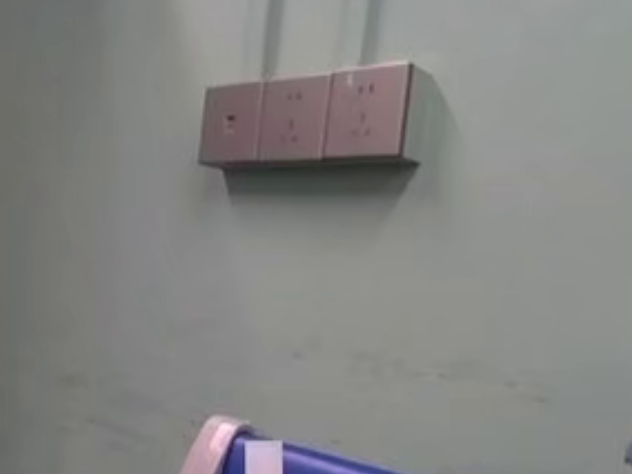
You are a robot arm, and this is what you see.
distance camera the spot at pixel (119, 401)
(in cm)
105.9 centimetres.

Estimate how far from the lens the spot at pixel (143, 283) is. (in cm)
106.4 centimetres.

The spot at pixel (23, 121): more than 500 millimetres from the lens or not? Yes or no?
Yes.

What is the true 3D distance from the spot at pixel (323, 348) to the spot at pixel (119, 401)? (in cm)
32.2 centimetres.

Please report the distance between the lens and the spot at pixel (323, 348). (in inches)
34.7 inches.

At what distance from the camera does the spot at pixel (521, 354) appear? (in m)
0.755 metres.

